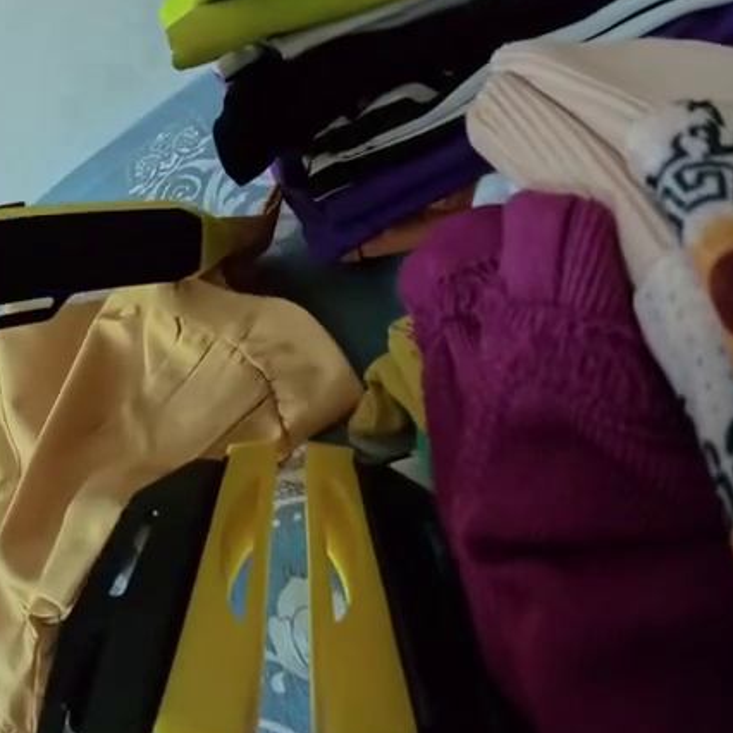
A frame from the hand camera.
Operator: how much deeper in the frame is the surface at (66, 549) than the surface at (334, 33)
Use metres.
Robot: 0.034
Operator: How much farther than the surface at (558, 229) is the surface at (229, 128) from the camera, in metres?
Robot: 0.134
Operator: Give me the range from the camera to the surface at (109, 494). Use metres.
Robot: 0.229
Operator: What's the spatial distance between the surface at (229, 128) and the surface at (381, 332), in metres?
Robot: 0.121
